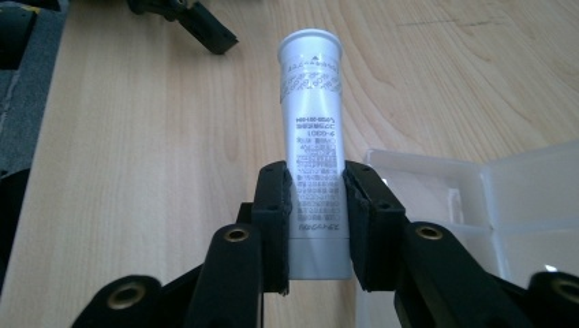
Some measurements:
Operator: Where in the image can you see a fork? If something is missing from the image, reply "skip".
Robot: skip
Operator: From the camera's point of view, which is nearer: the spot at pixel [373, 142] or the spot at pixel [339, 167]? Use a full sentence.
Robot: Depth-wise, of the spot at pixel [373, 142] and the spot at pixel [339, 167], the nearer is the spot at pixel [339, 167].
Operator: Camera distance of the table at pixel [138, 170]? Use a full sentence. If something is missing from the image, reply "skip".
Robot: The table at pixel [138, 170] is at a depth of 0.189m.
Operator: Give the pixel coordinates of a white tube. If something is missing from the image, reply "skip".
Robot: [312, 145]
Operator: What's the camera's distance to the spot at pixel [520, 164]? Use a full sentence.
Robot: The camera is separated from the spot at pixel [520, 164] by 0.208m.
